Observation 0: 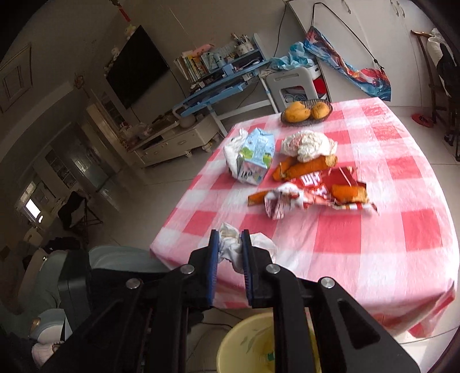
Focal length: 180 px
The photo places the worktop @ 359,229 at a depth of 6 inches.
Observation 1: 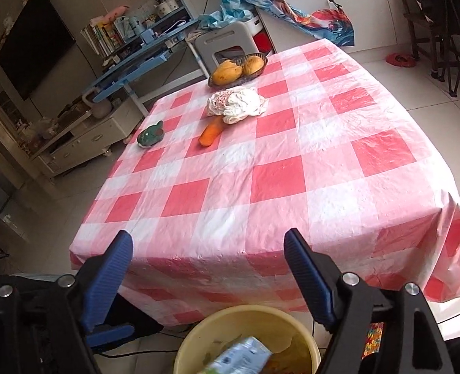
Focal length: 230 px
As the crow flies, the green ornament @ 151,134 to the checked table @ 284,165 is 11 inches.
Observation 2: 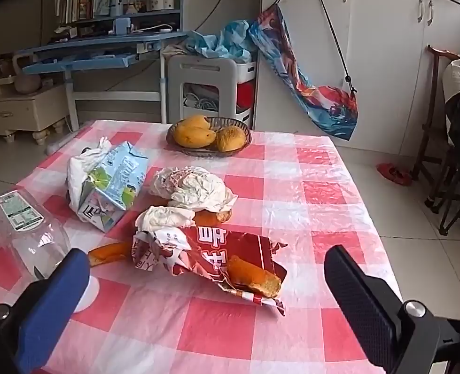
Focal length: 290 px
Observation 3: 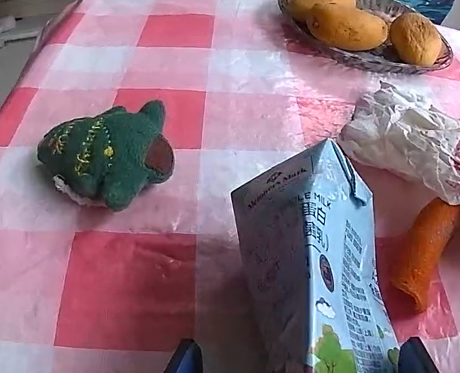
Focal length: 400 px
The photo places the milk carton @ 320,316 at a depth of 4 inches.
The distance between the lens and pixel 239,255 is 6 inches.
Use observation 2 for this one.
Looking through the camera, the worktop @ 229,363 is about 7 inches away.
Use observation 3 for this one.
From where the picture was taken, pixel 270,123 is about 9 inches away.
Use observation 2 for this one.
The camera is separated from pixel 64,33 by 46 inches.
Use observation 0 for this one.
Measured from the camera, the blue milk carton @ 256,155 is 12 inches away.
